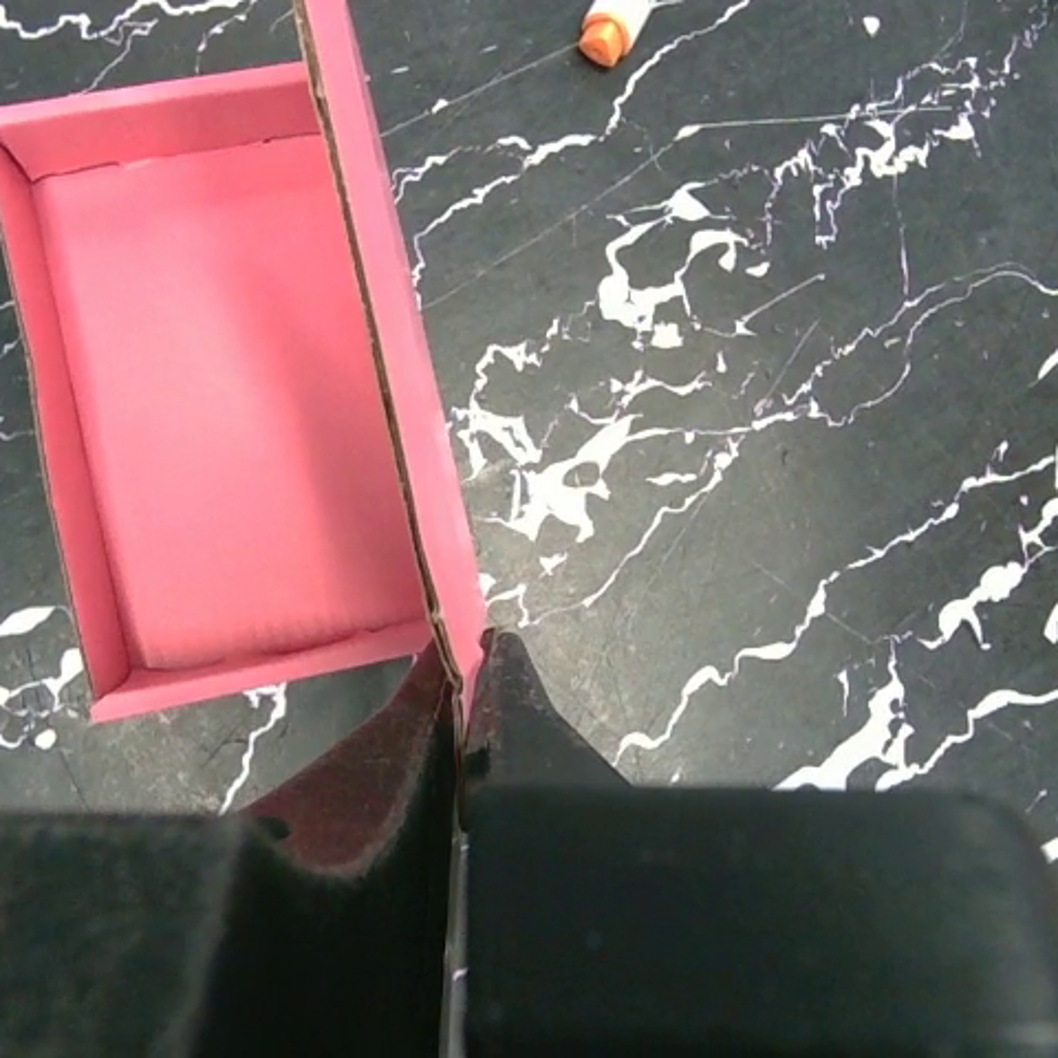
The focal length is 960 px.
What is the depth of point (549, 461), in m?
0.233
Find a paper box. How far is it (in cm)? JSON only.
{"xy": [236, 406], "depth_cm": 21.7}
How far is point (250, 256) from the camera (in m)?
0.219
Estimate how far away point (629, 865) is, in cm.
3.2
